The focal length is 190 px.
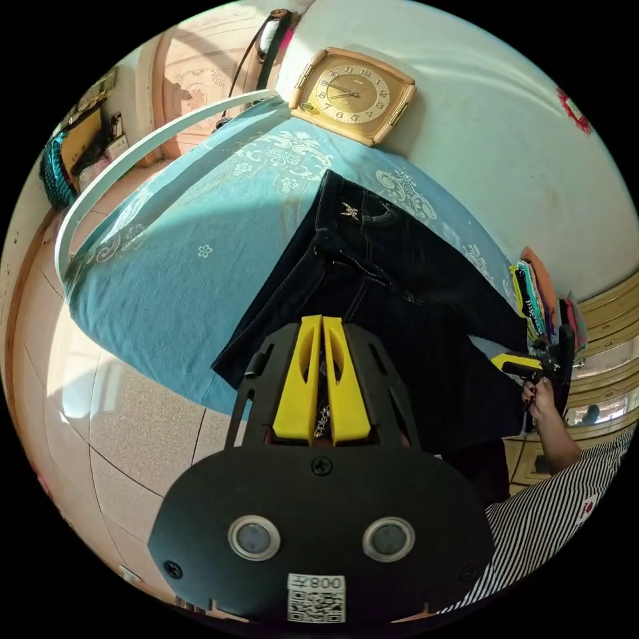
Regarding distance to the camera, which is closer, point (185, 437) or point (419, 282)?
point (419, 282)

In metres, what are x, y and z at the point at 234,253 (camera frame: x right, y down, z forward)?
(-0.145, -0.120, 0.282)

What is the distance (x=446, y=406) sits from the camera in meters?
0.33

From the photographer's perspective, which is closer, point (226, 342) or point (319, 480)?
point (319, 480)

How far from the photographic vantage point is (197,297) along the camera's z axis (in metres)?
0.25

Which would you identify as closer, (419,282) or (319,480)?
(319,480)

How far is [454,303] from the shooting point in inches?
16.46

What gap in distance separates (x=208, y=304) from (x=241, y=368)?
0.354ft

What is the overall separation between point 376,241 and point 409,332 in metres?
0.21

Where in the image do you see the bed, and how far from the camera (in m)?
(174, 252), 0.245 m

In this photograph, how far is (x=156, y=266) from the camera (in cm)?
22.9

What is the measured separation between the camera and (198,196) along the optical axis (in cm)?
28.1

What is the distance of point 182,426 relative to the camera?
66.5cm

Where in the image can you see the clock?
(351,93)

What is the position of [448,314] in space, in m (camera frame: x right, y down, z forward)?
(0.302, -0.025, 0.386)

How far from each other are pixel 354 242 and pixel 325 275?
0.11m

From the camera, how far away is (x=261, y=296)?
27.1 centimetres

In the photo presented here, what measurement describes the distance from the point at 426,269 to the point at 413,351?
9.41 inches

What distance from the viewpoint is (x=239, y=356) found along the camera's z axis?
243 millimetres

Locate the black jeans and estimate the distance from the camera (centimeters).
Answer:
[399, 293], 33.9 centimeters
